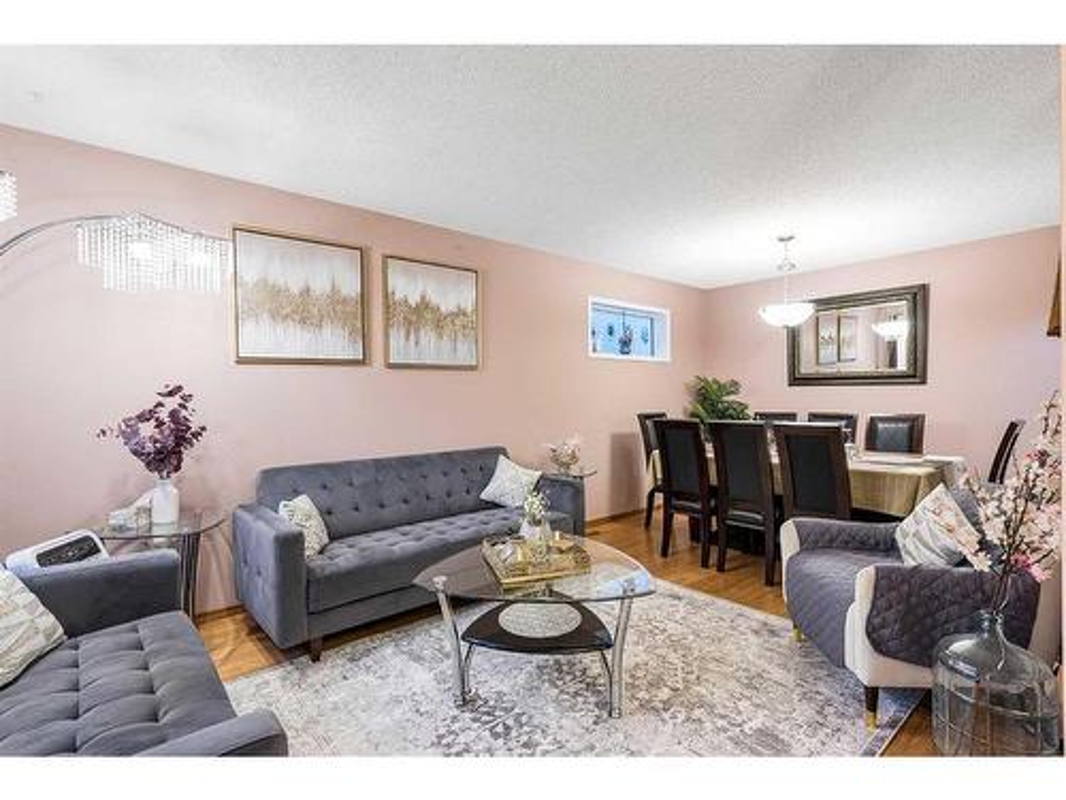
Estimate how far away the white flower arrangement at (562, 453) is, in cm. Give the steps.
Edge pixels: (568, 437), (568, 475)
True size ~ 31.3 cm
Apparent size = 475 - 437 = 38 px
Focal length ~ 500 px
Depth = focal length * true size / apparent size = 500 * 31.3 / 38 = 411.8 cm
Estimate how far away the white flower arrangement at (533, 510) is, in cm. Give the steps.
Edge pixels: (534, 489), (536, 526)
True size ~ 17.2 cm
Apparent size = sqrt((536 - 534)**2 + (526 - 489)**2) = 37 px
Depth = focal length * true size / apparent size = 500 * 17.2 / 37 = 232.4 cm
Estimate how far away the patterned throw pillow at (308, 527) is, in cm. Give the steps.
Edge pixels: (285, 500), (320, 554)
True size ~ 34.6 cm
Apparent size = sqrt((320 - 285)**2 + (554 - 500)**2) = 64 px
Depth = focal length * true size / apparent size = 500 * 34.6 / 64 = 270.3 cm
